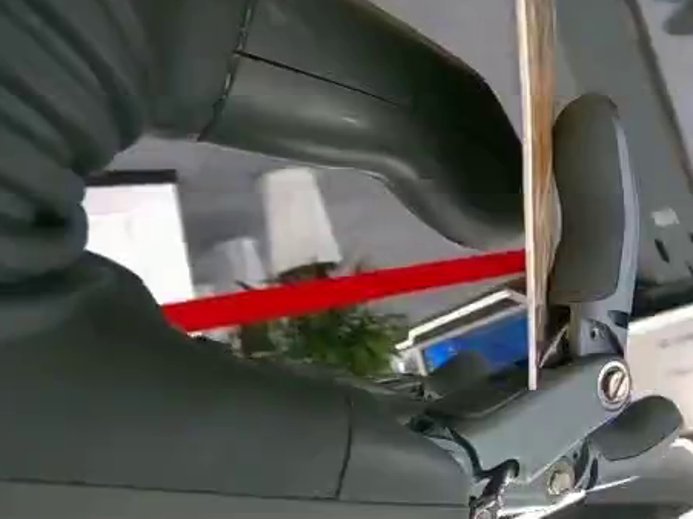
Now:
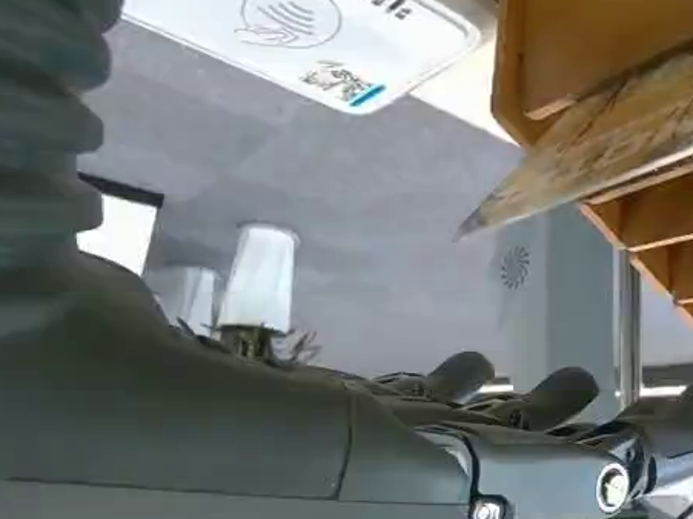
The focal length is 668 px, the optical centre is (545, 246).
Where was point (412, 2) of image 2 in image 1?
out of view
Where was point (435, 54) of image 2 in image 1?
out of view
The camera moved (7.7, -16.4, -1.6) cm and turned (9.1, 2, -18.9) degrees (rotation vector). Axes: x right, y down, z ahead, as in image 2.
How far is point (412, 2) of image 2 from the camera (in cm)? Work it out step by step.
Match in image 1: out of view, so can't triangulate
Estimated depth ≈ 19.4 cm
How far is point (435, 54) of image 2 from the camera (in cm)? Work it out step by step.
Match in image 1: out of view, so can't triangulate
Estimated depth ≈ 21.7 cm
